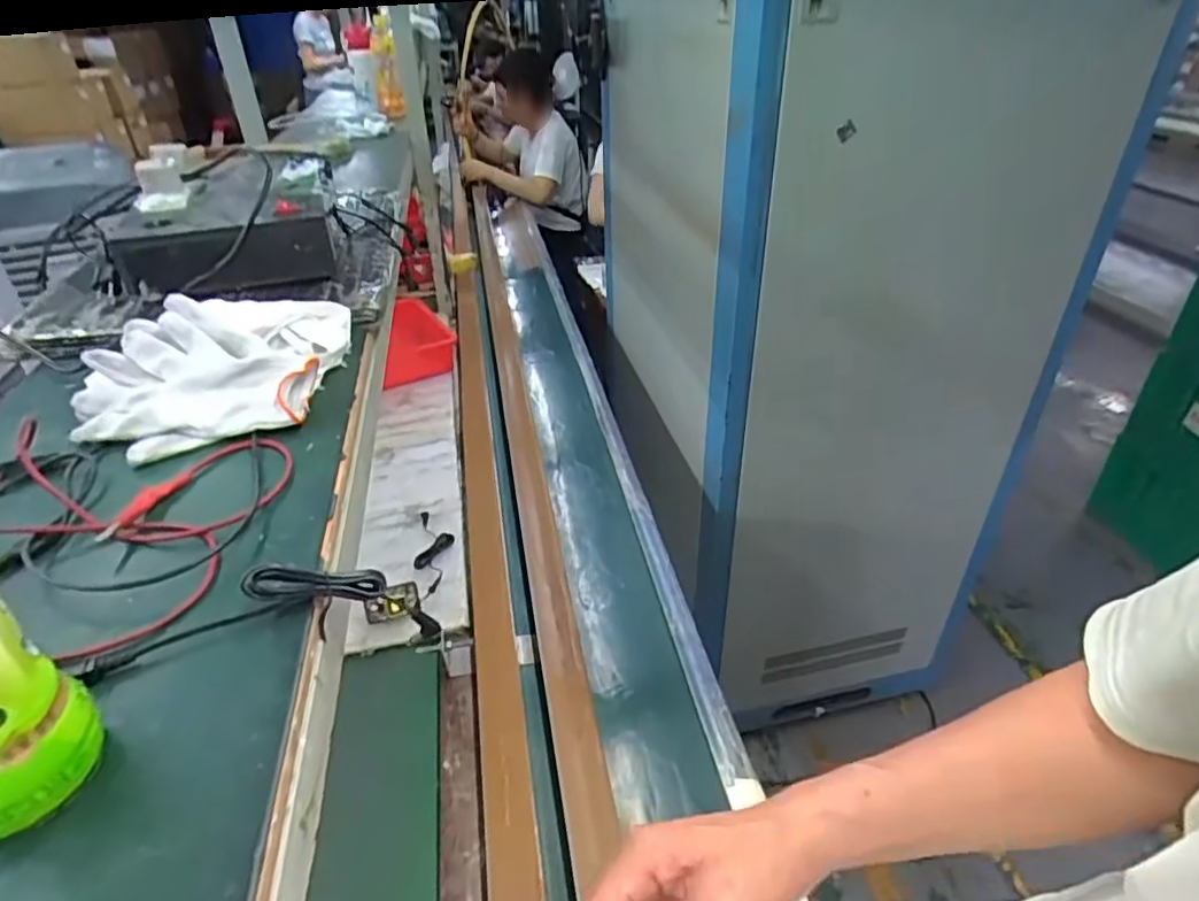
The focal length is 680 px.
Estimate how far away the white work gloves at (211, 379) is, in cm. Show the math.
Opposite edges: (70, 402), (351, 328)
True size: about 23.6 cm
Size in the image = sqrt((351 - 70)^2 + (402 - 328)^2) = 291 px
Distance from the camera = focal length * true size / size in the image = 680 * 23.6 / 291 = 55.1 cm
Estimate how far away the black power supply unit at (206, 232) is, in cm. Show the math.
Opposite edges: (103, 238), (328, 210)
True size: about 22.4 cm
Size in the image = sqrt((328 - 103)^2 + (238 - 210)^2) = 227 px
Distance from the camera = focal length * true size / size in the image = 680 * 22.4 / 227 = 67.1 cm
